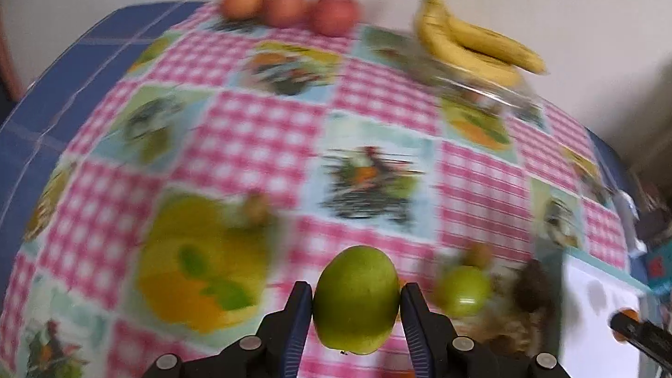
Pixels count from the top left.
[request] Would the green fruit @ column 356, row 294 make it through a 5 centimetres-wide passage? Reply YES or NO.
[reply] YES
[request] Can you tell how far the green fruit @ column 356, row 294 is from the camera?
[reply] around 10.1 centimetres
